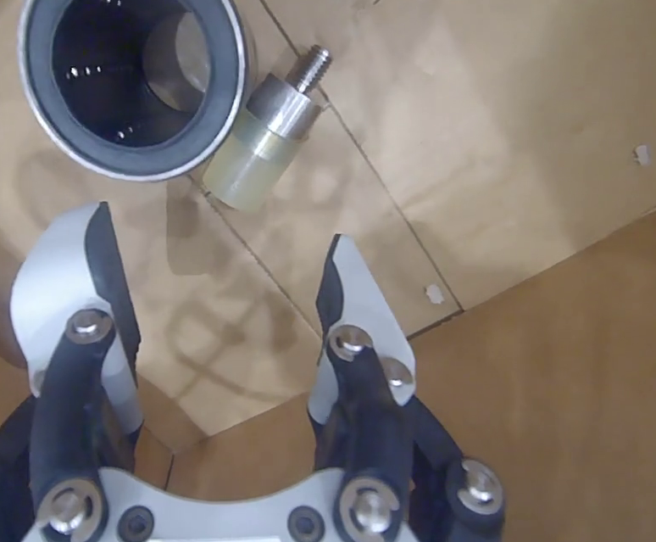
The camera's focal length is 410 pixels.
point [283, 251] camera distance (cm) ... 17.6
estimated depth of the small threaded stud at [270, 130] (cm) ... 13.2
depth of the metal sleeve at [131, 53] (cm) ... 12.5
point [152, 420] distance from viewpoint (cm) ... 21.4
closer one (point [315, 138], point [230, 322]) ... point [315, 138]
